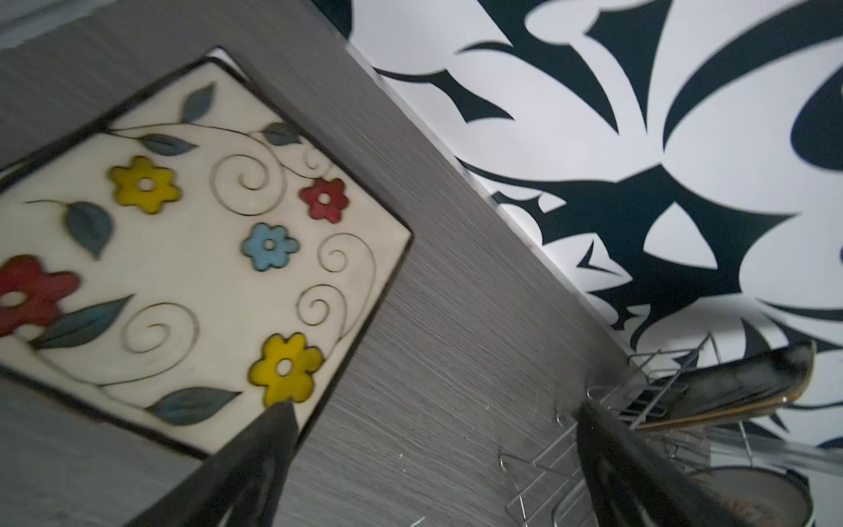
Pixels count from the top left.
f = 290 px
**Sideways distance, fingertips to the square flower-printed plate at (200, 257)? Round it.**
16 cm left.

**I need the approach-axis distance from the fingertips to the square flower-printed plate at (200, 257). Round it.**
About 13 cm.

